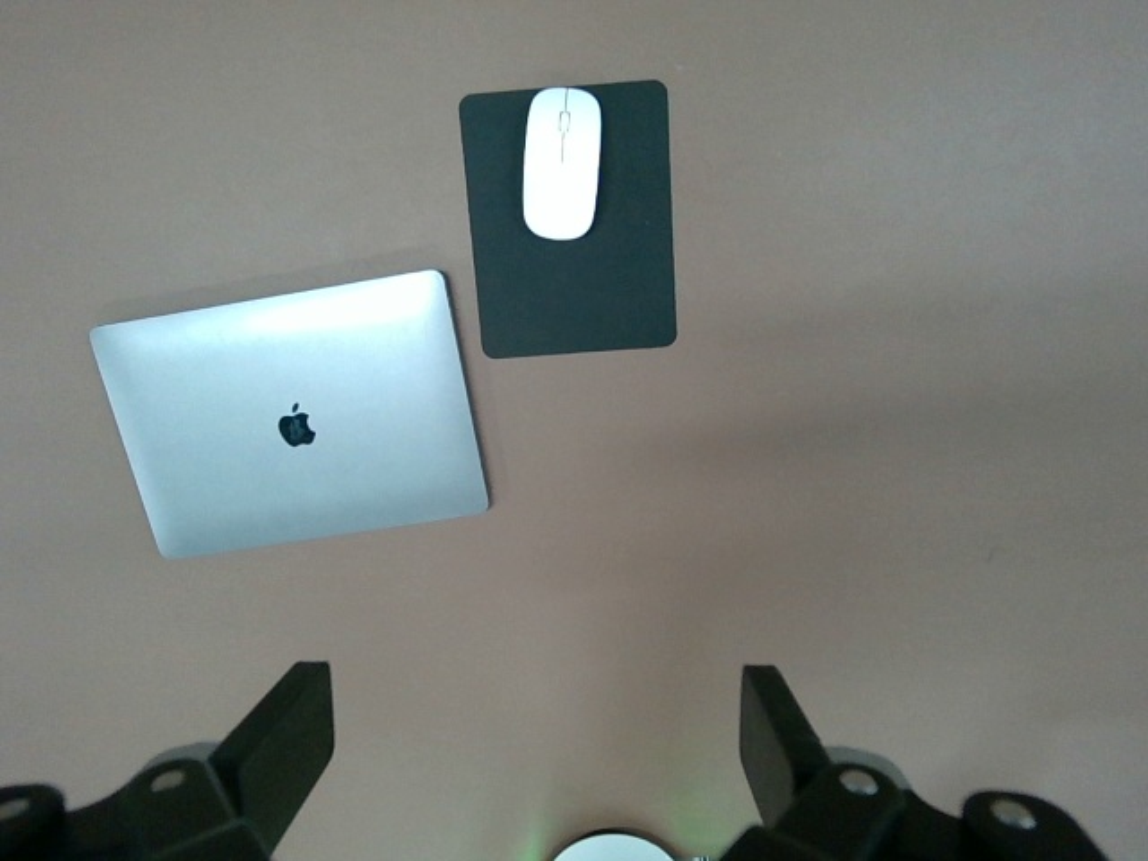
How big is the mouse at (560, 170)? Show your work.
True size ≈ 11.3 cm
Edges: (558, 239), (564, 89)
Apparent size = √((564 - 558)² + (239 - 89)²) = 150 px
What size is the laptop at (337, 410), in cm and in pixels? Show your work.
True size ≈ 30.5 cm
Edges: (126, 447), (465, 389)
Apparent size = √((465 - 126)² + (447 - 389)²) = 344 px
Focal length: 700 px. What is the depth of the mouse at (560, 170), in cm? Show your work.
Distance from the camera = focal length · true size / apparent size = 700 · 11.3 / 150 = 52.7 cm
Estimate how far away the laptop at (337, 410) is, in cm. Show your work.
Distance from the camera = focal length · true size / apparent size = 700 · 30.5 / 344 = 62.1 cm
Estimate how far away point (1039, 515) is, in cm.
62.9
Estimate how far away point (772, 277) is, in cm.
57.8
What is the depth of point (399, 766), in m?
0.69
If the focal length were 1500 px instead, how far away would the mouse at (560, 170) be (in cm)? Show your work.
Distance from the camera = focal length · true size / apparent size = 1500 · 11.3 / 150 = 113.0 cm
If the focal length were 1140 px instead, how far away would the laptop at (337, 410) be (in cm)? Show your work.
Distance from the camera = focal length · true size / apparent size = 1140 · 30.5 / 344 = 101.1 cm
